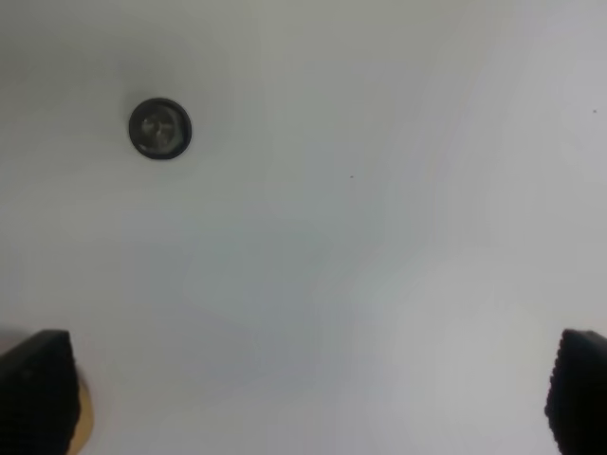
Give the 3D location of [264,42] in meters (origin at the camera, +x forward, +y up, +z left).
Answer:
(0.330, 0.109, 0.021)

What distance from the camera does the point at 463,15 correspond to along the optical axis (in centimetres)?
33.5

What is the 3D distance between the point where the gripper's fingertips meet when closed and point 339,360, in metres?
0.235

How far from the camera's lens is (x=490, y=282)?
0.350 m

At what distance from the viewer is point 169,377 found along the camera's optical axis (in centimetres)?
34.4

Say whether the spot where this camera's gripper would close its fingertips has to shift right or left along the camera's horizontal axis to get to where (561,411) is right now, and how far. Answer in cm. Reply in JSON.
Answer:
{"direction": "right", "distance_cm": 4.8}

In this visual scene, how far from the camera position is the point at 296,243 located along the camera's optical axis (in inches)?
13.41

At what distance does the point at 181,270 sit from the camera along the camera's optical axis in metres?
0.338

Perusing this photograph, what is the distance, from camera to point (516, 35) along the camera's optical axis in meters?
0.338

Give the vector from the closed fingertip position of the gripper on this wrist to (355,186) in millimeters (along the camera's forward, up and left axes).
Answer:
(220, 57, -27)

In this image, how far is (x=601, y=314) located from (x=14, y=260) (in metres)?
0.352

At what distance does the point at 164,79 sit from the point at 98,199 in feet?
0.260

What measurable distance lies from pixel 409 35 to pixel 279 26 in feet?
0.248

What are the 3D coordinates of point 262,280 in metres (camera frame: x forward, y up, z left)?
(0.341, -0.029, 0.023)

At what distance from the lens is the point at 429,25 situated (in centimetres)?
33.4

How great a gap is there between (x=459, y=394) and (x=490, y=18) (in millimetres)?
226

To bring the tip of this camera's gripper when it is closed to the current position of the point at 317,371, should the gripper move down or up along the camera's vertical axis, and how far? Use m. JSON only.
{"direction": "down", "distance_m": 0.055}

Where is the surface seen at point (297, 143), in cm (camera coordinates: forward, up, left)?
(33.6, 5.2, 0.2)

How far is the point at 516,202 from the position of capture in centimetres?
34.6

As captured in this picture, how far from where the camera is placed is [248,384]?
0.347m

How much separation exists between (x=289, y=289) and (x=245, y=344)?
0.043 m

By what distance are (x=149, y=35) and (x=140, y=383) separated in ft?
0.664
